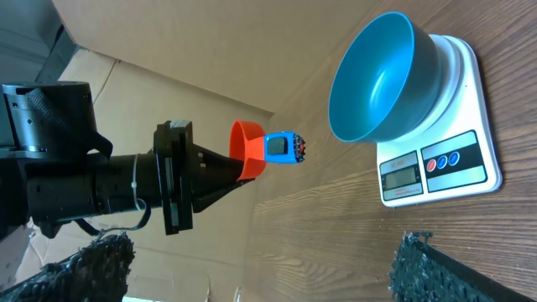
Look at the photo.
depth to the blue bowl at (384, 91):
0.405 metres
distance from camera to the white scale at (437, 163):
0.312 metres
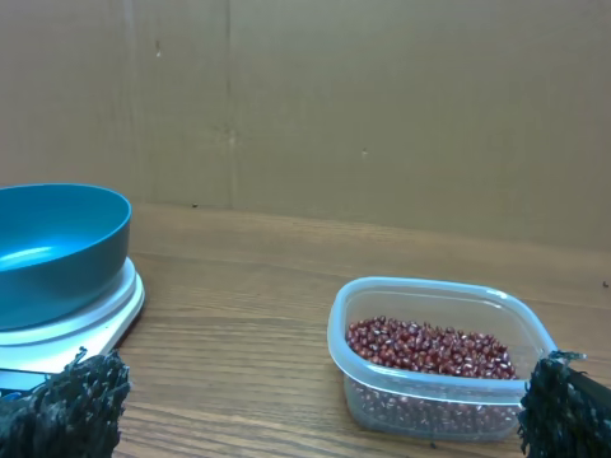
depth to the blue bowl at (26, 242):
0.397 metres
distance from camera to the white scale at (37, 349):
0.313 metres
